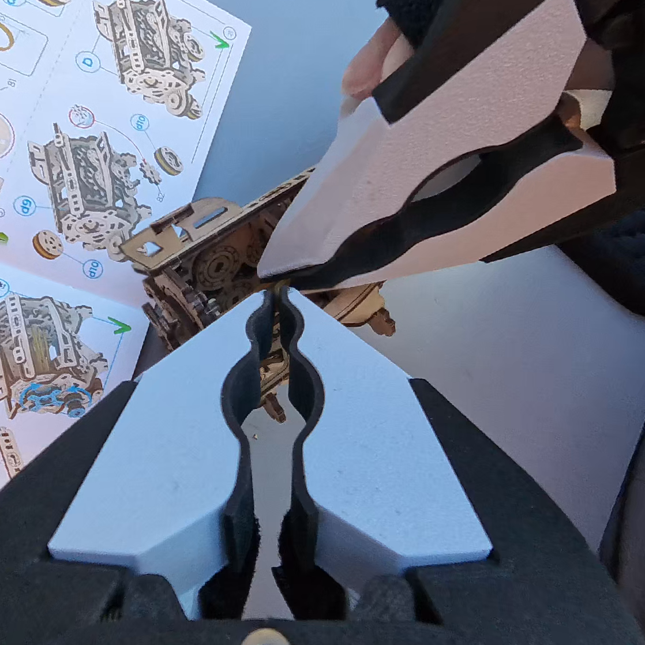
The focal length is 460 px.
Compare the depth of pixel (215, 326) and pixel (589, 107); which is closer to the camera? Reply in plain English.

Going with pixel (215, 326).

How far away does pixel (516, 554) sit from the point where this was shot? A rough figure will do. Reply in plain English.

Approximately 66 mm.

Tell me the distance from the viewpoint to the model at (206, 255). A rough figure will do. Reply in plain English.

It's roughly 151 mm from the lens.

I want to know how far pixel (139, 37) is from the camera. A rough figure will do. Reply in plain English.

It's about 210 mm away.

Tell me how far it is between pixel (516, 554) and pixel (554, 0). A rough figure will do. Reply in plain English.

Close to 103 mm.

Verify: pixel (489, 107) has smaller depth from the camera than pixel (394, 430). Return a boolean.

False

